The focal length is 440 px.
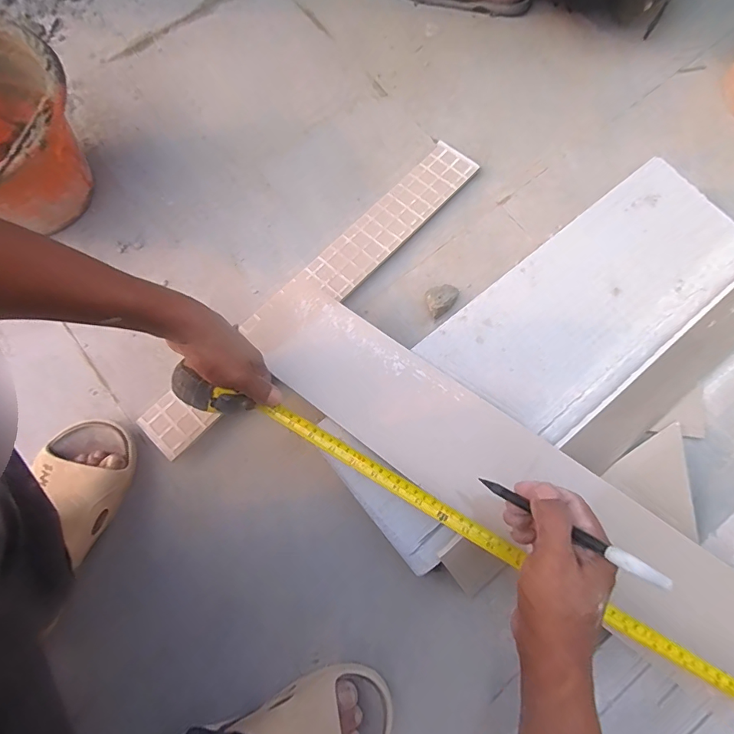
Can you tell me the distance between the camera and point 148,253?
63.4 cm

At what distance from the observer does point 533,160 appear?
68.2 centimetres

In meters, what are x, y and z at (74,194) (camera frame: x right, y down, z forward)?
(-0.403, -0.238, 0.610)

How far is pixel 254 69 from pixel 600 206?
572mm

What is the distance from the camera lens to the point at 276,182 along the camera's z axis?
2.223 ft

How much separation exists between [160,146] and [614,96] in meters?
0.723

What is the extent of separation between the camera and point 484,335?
1.732ft

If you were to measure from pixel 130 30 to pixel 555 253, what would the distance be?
2.540 feet

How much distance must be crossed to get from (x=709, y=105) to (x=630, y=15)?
0.191m

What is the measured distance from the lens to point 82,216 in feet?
2.089

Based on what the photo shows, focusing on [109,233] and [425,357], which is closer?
[425,357]

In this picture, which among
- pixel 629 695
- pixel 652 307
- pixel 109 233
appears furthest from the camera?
pixel 109 233

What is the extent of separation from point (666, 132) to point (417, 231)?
432 mm

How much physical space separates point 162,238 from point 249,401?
0.347 metres

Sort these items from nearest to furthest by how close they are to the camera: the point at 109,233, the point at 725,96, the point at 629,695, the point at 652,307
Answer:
the point at 629,695, the point at 652,307, the point at 109,233, the point at 725,96

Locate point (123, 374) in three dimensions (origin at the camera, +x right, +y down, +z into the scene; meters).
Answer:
(-0.324, 0.010, 0.588)

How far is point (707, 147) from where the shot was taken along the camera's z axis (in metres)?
0.677

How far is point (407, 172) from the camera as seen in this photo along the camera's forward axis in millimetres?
664

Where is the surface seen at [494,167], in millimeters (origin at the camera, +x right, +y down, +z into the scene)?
(196, -306, 678)

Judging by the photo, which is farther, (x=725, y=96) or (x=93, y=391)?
(x=725, y=96)

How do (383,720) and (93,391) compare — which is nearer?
(383,720)

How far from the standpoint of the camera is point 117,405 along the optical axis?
57.8 centimetres

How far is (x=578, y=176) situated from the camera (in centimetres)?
66.9
